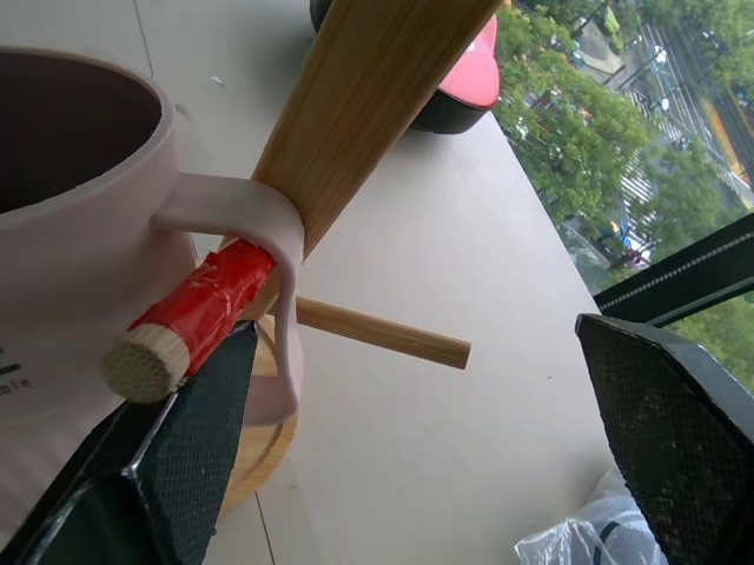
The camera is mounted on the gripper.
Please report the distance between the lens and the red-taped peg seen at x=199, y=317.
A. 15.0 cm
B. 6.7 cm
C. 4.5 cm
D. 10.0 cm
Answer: B. 6.7 cm
